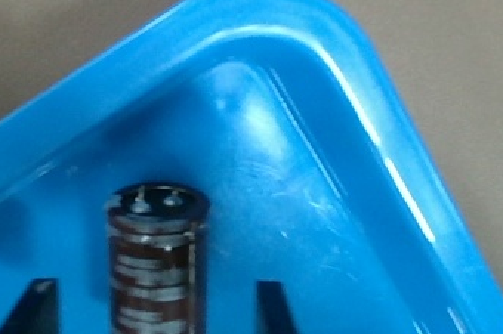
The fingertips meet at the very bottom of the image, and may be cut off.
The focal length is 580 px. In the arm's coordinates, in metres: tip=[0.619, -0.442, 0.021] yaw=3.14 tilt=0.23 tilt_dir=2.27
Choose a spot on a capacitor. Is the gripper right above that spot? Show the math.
Capacitor: pixel (157, 268)
Going straight down, the gripper lands at: (155, 329)
Error right in the image: about 0.001 m
Error up in the image: about 0.026 m
Image right, in the arm's axes = (cos(yaw), sin(yaw)) = (cos(3.14), sin(3.14)) = (-1.000, 0.002)
Image up, in the arm's axes = (-sin(yaw), cos(yaw)) = (-0.002, -1.000)
Move = error right * image right + error up * image up = 0.001 * (-1.000, 0.002) + 0.026 * (-0.002, -1.000) = (-0.001, -0.026) m
Target = tip + move = (0.619, -0.442) + (-0.001, -0.026) = (0.618, -0.468) m
Distance to move = sqrt((-0.001)^2 + (-0.026)^2) = 0.026 m
Lined up (within 0.02 m)? 0.026 >= 0.02, so no
